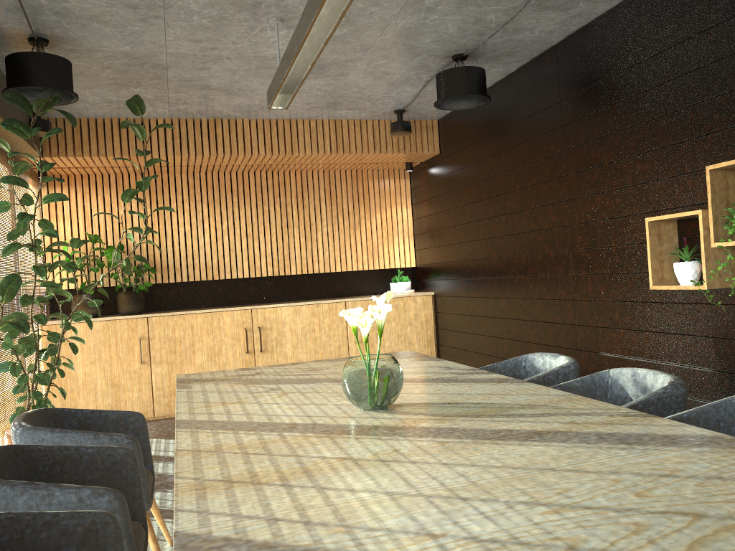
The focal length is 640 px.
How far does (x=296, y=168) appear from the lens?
8.55 m

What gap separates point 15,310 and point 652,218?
603 cm

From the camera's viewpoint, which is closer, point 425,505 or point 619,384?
point 425,505

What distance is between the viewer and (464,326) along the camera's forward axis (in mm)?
7831

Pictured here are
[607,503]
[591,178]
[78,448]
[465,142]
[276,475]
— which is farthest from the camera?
[465,142]

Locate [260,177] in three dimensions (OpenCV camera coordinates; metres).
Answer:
(-1.46, -1.33, 8.64)

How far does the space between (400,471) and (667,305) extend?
3.28 metres

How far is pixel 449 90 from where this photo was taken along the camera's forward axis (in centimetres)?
562

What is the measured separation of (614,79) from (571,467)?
3876 millimetres

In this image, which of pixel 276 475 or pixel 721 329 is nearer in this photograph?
pixel 276 475

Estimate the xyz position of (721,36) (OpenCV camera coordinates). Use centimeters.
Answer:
(220, -149, 397)

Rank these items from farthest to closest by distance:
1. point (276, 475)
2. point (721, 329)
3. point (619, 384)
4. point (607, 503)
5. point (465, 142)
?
point (465, 142), point (721, 329), point (619, 384), point (276, 475), point (607, 503)

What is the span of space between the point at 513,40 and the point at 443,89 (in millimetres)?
714

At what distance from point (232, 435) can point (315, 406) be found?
0.57m

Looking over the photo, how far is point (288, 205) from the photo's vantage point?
875 centimetres

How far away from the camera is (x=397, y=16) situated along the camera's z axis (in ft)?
15.8

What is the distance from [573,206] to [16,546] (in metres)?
4.79

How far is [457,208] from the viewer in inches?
307

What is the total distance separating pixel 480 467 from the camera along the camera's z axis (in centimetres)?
200

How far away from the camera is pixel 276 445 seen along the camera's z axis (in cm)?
244

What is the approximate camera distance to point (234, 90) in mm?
6350

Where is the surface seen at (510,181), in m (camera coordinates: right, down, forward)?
(1.47, -0.97, 6.53)

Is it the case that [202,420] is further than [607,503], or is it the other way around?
[202,420]
